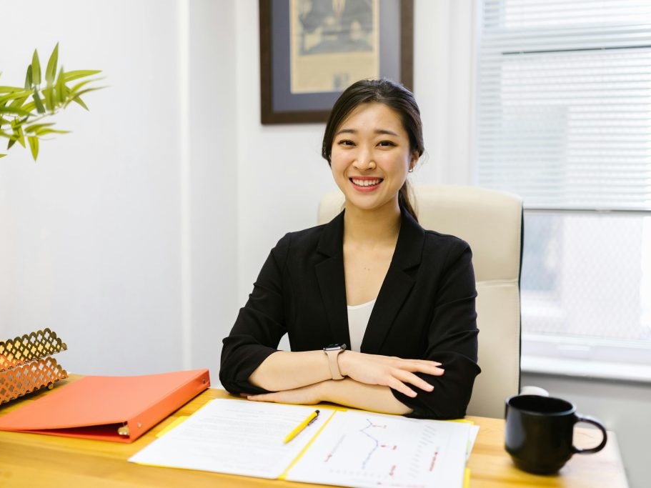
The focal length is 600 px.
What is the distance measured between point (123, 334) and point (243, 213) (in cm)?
83

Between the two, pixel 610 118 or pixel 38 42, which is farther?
pixel 610 118

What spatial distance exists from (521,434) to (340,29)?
71.6 inches

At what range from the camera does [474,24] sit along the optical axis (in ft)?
7.25

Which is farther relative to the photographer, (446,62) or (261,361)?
(446,62)

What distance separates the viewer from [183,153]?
205cm

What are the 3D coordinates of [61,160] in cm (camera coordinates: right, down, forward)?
(-65, -21, 149)

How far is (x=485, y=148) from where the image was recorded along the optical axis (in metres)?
2.27

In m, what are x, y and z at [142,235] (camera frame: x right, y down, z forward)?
(-0.56, -0.03, 1.84)

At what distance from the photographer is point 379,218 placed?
137cm

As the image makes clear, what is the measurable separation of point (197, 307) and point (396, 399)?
127 centimetres

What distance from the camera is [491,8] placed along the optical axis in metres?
2.23

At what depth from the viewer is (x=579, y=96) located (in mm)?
2145

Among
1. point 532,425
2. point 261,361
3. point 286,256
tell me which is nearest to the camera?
point 532,425

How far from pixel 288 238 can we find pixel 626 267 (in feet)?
4.53

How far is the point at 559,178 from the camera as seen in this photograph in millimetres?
2193

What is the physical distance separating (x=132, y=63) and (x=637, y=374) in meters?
1.90

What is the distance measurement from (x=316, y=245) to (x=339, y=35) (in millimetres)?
1159

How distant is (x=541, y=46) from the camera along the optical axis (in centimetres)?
216

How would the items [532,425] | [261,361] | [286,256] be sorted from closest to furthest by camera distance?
[532,425] < [261,361] < [286,256]

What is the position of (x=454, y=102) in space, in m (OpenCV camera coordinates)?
(0.48, -0.52, 2.22)

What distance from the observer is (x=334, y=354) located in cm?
111

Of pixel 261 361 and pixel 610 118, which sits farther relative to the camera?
pixel 610 118
